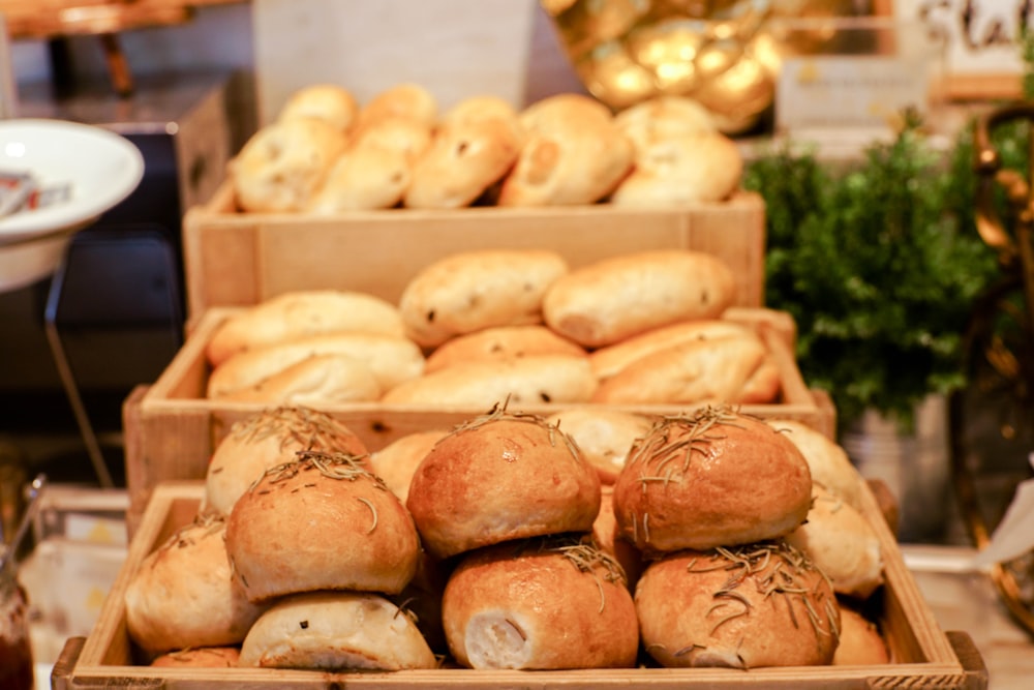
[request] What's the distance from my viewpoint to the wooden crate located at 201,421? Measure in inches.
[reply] I'd say 33 inches.
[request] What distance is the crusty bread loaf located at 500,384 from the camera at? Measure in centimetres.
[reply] Somewhere near 85 centimetres.
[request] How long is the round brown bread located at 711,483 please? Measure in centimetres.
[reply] Best guess, 8 centimetres.
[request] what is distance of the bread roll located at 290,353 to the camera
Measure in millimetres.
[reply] 901 millimetres.
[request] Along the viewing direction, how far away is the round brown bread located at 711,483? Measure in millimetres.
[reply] 685 millimetres.
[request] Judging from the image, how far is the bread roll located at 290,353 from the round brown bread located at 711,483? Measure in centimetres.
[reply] They're about 30 centimetres apart.
